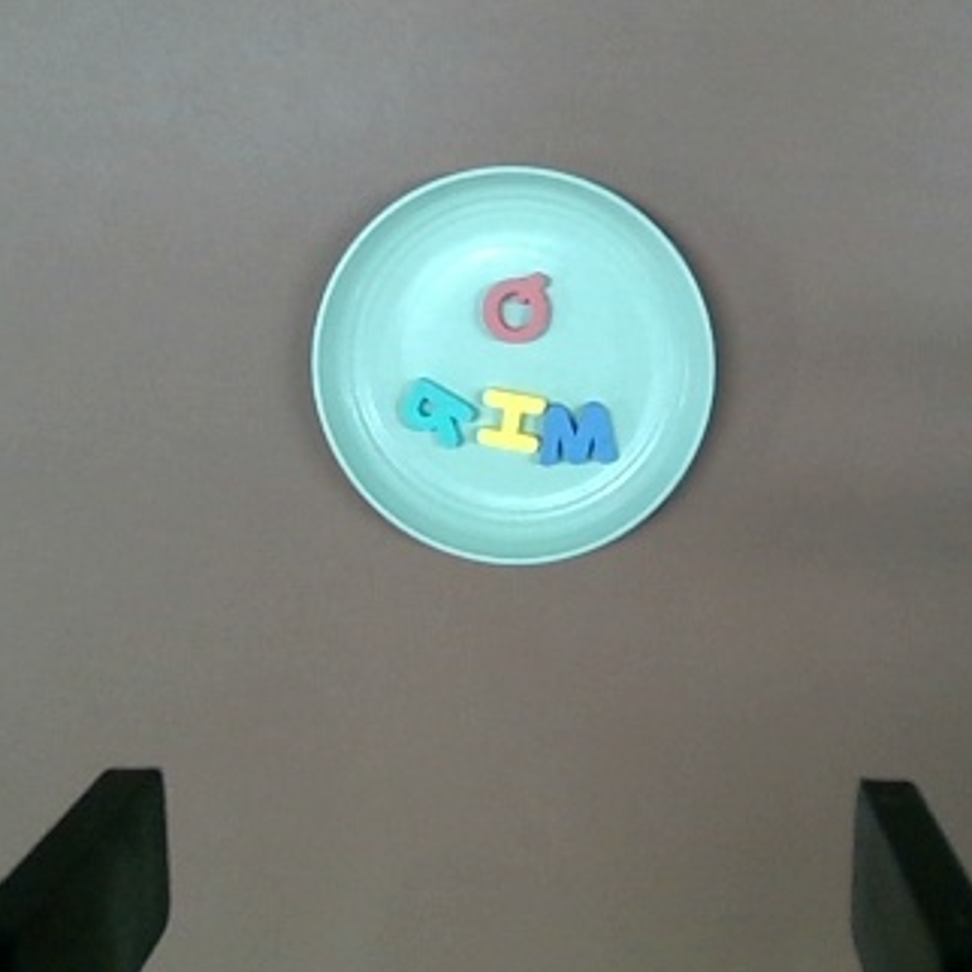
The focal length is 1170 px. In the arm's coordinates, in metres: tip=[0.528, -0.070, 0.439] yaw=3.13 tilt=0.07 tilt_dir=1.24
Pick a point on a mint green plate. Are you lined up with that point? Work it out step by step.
Mint green plate: at (626, 339)
Spot straight below the gripper: (585, 386)
Offset right in the picture ≈ 0.022 m
Offset up in the picture ≈ 0.024 m
Picture right, in the arm's axes = (cos(yaw), sin(yaw)) = (cos(3.13), sin(3.13)) = (-1.000, 0.012)
Picture up, in the arm's axes = (-sin(yaw), cos(yaw)) = (-0.012, -1.000)
Move = offset right × picture right + offset up × picture up = 0.022 × (-1.000, 0.012) + 0.024 × (-0.012, -1.000) = (-0.022, -0.024) m
New position = tip + move = (0.528, -0.070) + (-0.022, -0.024) = (0.506, -0.094) m
Distance to move = √((-0.022)² + (-0.024)²) = 0.033 m
Lined up (within 0.02 m)? 0.033 ≥ 0.02, so no
